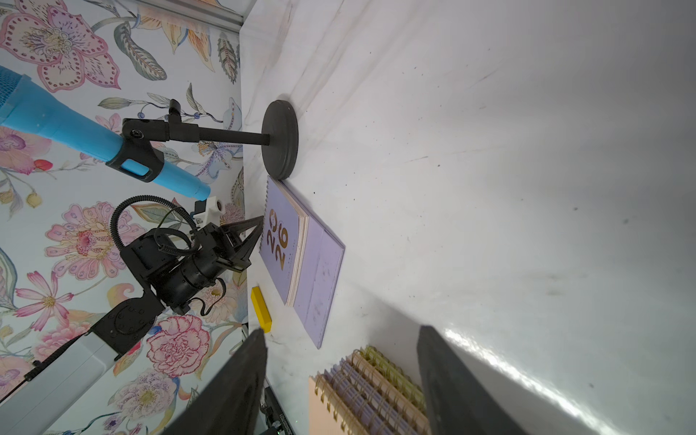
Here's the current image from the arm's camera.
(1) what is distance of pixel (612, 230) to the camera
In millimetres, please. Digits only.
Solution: 107
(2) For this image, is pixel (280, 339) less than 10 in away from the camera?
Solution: nope
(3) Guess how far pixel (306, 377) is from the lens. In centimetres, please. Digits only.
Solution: 36.7
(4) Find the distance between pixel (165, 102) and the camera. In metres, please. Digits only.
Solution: 0.533
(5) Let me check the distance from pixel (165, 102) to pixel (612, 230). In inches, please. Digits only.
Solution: 27.4
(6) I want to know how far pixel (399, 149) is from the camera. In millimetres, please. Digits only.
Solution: 198
